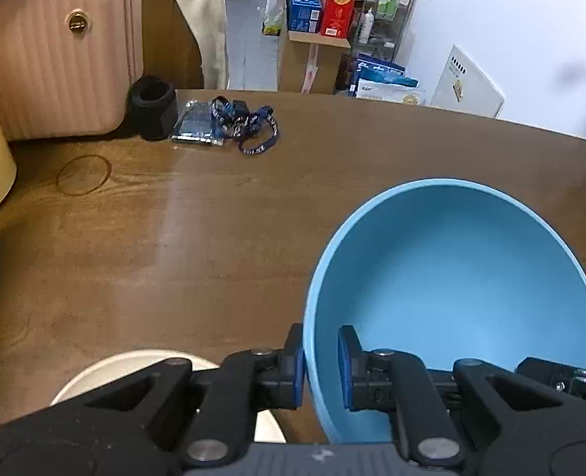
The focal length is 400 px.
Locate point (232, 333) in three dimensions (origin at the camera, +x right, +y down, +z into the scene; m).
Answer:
(-0.057, 0.088, 0.354)

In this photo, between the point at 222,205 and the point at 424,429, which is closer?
the point at 424,429

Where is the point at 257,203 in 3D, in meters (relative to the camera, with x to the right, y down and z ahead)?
(-0.042, -0.041, 0.461)

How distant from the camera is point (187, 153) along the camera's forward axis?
503mm

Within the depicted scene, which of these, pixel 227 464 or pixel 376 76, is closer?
pixel 227 464

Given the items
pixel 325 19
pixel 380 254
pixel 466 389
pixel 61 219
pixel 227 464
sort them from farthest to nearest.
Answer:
pixel 325 19 > pixel 61 219 > pixel 380 254 > pixel 466 389 > pixel 227 464

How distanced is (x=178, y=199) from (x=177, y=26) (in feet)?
1.27

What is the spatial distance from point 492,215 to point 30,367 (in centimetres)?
39.0

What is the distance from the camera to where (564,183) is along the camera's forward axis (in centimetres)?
59.9

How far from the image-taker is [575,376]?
0.13 metres

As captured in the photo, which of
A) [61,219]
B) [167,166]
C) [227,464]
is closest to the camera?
[227,464]

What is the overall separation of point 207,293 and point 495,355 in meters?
0.27

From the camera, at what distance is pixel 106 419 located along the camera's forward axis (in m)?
0.06

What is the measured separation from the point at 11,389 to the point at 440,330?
36.4cm

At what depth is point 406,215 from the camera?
0.18m

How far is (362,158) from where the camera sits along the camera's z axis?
542 mm

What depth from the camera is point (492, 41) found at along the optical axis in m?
1.16

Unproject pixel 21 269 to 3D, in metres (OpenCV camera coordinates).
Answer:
(-0.298, 0.034, 0.358)

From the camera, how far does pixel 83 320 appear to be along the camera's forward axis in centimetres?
33.8

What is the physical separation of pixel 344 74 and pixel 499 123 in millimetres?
1517

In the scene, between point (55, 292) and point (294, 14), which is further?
point (294, 14)

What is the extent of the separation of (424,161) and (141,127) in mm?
409

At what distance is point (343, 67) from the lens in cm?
201.6
